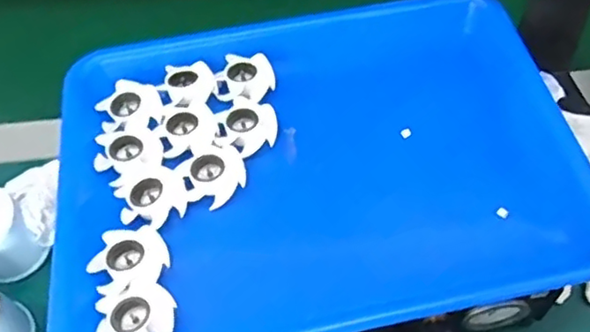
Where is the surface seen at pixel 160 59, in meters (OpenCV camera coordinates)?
(-0.101, -0.081, 0.462)

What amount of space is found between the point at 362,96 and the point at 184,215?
15.3 centimetres

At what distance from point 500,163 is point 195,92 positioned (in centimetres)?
22.3

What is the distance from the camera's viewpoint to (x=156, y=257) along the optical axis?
376 millimetres

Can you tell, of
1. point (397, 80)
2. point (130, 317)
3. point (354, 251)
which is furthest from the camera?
point (397, 80)

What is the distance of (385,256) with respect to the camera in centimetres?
38.5

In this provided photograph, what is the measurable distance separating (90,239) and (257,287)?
0.355 feet

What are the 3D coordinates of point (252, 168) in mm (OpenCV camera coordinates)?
(-29, 1, 415)

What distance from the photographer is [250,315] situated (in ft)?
1.178

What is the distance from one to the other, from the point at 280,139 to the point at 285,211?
0.057 m

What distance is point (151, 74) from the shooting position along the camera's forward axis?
0.460m

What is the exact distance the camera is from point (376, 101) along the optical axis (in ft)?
1.428

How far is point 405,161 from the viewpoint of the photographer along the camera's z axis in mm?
414

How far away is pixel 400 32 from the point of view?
45.1cm

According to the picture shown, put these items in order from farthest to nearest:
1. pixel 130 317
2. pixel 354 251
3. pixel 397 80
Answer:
pixel 397 80, pixel 354 251, pixel 130 317

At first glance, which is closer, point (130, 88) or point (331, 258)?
point (331, 258)

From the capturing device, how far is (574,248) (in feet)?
1.138

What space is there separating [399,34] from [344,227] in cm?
15.9

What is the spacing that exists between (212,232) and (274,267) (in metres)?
0.046

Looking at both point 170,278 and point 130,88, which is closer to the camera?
point 170,278

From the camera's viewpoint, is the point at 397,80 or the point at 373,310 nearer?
the point at 373,310

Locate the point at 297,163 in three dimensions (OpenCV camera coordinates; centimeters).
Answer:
(0.2, -0.2, 42.0)

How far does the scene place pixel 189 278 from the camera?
1.218ft
